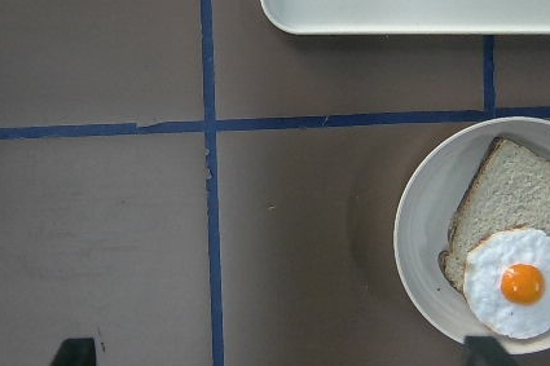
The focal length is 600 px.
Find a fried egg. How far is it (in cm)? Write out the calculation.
Pixel: (518, 270)
Opposite edges: (518, 229), (518, 338)
Apparent span = 338 - 229 = 109 px
True span ≈ 9.1 cm
Distance = focal length · true span / apparent span = 600 · 9.1 / 109 = 50.1 cm
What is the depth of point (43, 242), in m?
0.530
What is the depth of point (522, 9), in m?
0.507
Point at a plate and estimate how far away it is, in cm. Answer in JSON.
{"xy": [440, 180], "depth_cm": 51.1}
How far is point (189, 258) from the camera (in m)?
0.528
